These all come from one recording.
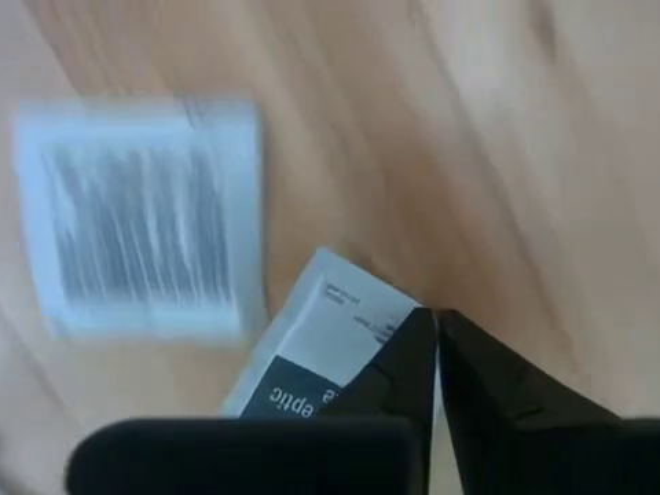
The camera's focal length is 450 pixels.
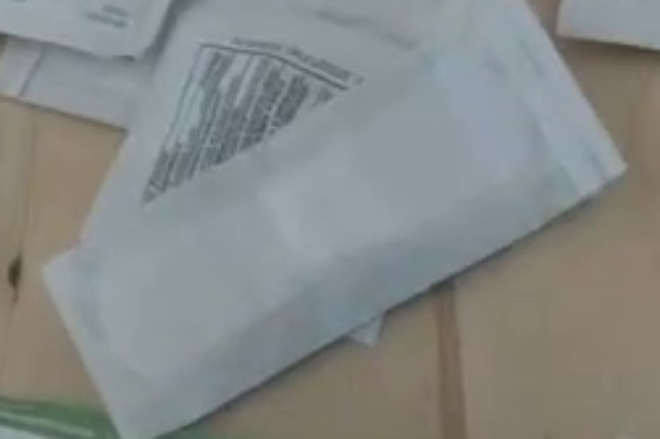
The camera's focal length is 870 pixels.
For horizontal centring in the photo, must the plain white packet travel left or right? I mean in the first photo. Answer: right
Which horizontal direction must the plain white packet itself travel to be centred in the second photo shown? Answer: left
